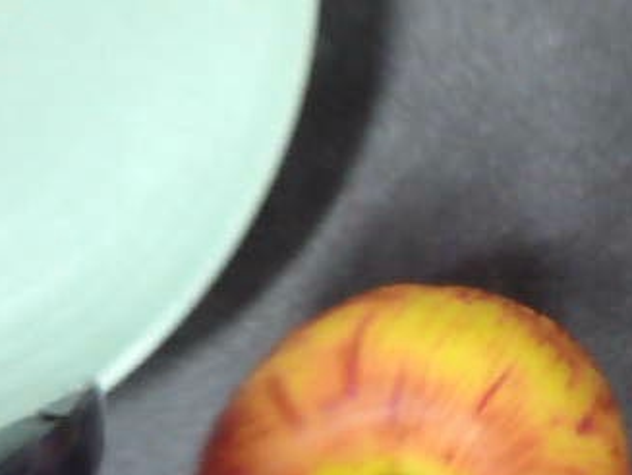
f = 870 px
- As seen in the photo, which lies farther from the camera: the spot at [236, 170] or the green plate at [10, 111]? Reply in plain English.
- In this photo, of the spot at [236, 170] and the green plate at [10, 111], the more distant one is the green plate at [10, 111].
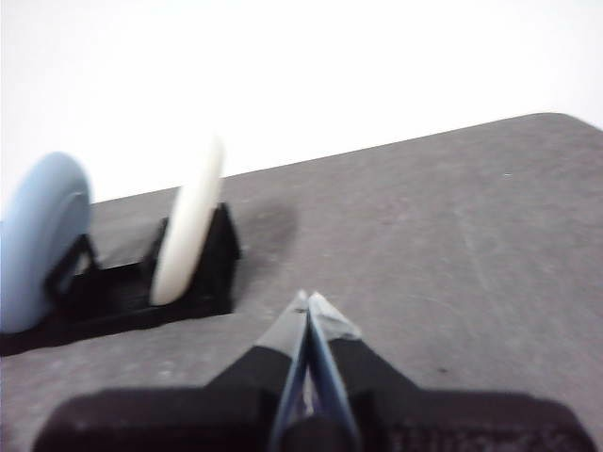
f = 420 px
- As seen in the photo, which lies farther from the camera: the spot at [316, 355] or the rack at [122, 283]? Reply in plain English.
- In this photo, of the spot at [316, 355] and the rack at [122, 283], the more distant one is the rack at [122, 283].
